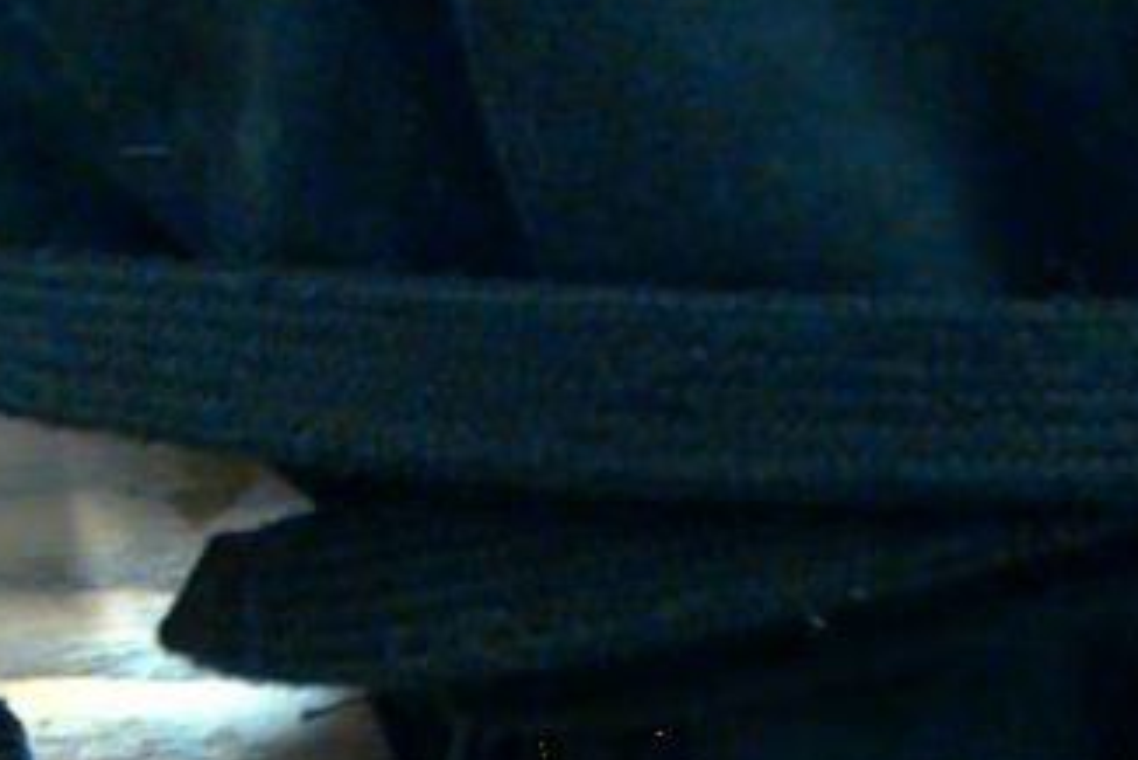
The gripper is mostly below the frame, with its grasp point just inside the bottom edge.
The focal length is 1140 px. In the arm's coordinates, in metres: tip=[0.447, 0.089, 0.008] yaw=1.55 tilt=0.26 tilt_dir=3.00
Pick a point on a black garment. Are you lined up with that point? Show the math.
Black garment: at (576, 208)
Going straight down, the gripper lands at: (530, 654)
Offset right in the image ≈ 0.002 m
Offset up in the image ≈ 0.045 m
Image right, in the arm's axes = (cos(yaw), sin(yaw)) = (cos(1.55), sin(1.55)) = (0.021, 1.000)
Image up, in the arm's axes = (-sin(yaw), cos(yaw)) = (-1.000, 0.021)
Move = offset right × image right + offset up × image up = 0.002 × (0.021, 1.000) + 0.045 × (-1.000, 0.021) = (-0.045, 0.003) m
Target = tip + move = (0.447, 0.089) + (-0.045, 0.003) = (0.402, 0.092) m
Length of the move = √((-0.045)² + 0.003²) = 0.045 m
Lined up (within 0.02 m)? 0.045 ≥ 0.02, so no
